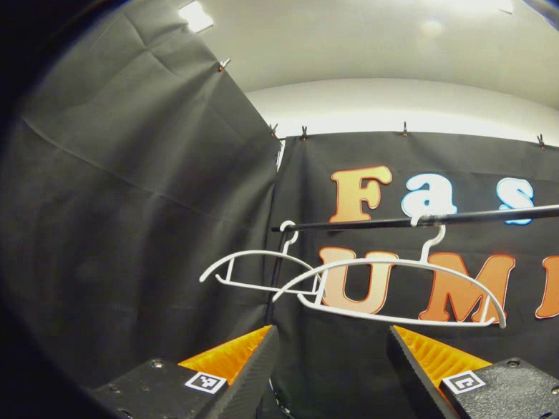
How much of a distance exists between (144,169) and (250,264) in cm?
64.2

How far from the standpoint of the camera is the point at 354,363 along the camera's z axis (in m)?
0.67

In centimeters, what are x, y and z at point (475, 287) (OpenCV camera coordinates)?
(64.4, 30.4, 51.8)

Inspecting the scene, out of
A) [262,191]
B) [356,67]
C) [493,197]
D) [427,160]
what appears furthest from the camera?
[356,67]

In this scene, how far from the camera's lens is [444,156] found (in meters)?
0.75

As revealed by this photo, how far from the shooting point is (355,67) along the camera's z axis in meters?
1.65

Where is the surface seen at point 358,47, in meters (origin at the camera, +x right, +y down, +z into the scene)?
(0.541, -1.586, 1.397)

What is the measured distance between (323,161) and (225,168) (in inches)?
18.00

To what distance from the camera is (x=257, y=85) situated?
2140 mm

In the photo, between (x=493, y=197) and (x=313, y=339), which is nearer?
(x=493, y=197)

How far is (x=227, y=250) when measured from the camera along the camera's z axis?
0.87 meters

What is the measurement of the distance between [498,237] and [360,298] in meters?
0.58

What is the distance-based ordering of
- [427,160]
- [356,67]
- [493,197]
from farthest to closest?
[356,67] → [427,160] → [493,197]

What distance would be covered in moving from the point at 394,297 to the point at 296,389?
702 millimetres

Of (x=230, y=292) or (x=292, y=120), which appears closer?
(x=230, y=292)

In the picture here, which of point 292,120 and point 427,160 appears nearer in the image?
point 427,160

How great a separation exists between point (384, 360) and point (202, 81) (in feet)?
4.53

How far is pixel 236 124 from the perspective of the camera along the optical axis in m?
0.91

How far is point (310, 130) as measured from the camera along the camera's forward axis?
121.6cm

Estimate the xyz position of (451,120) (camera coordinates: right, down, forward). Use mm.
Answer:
(1246, -813, 1249)

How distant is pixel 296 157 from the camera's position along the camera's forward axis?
114.0 centimetres

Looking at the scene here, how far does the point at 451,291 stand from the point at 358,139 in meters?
0.86

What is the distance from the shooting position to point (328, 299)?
0.81 m
